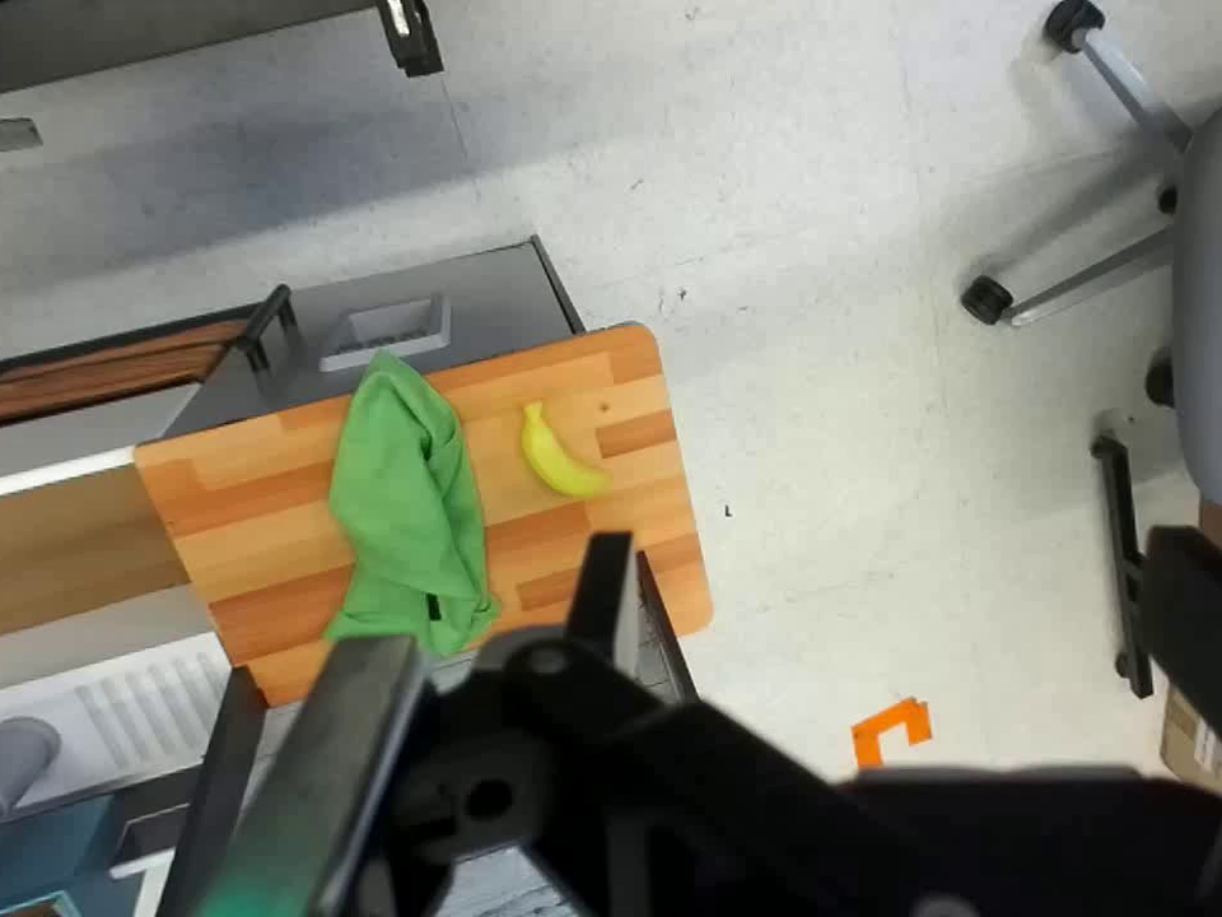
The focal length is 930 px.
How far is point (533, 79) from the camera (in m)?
1.140
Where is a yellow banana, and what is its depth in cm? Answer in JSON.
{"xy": [556, 460], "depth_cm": 72.4}
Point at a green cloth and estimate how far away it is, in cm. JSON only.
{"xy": [411, 522], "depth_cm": 69.5}
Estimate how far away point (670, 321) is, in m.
1.303
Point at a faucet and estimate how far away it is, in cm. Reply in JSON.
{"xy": [17, 759], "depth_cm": 69.3}
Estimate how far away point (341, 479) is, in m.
0.689
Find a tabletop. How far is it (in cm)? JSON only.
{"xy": [252, 548], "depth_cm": 71.7}
